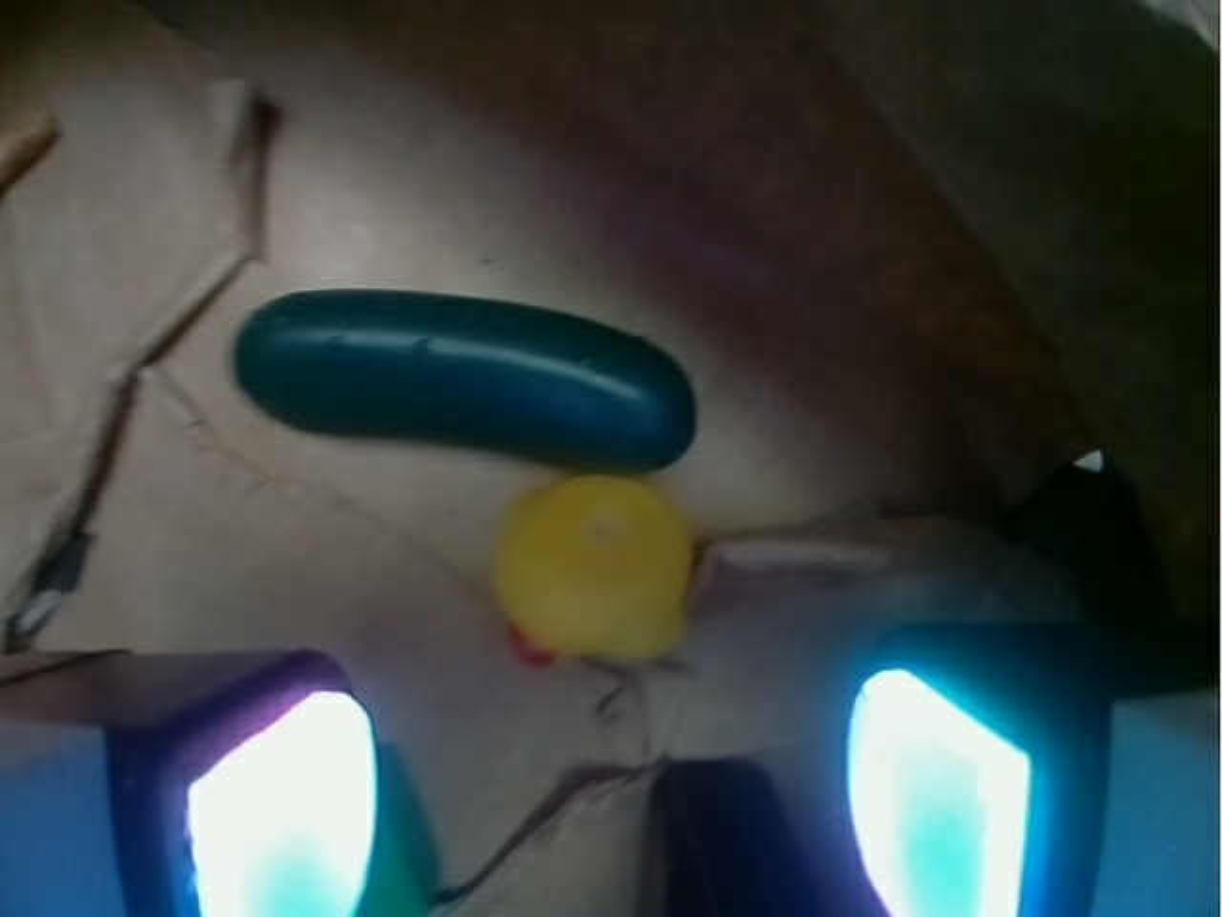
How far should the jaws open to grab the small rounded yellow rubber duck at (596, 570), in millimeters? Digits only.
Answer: 30
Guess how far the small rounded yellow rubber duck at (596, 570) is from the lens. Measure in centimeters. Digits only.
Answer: 9.5
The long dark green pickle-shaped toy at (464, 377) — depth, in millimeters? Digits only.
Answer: 92
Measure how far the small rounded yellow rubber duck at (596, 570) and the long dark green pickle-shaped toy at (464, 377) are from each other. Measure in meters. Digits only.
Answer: 0.035
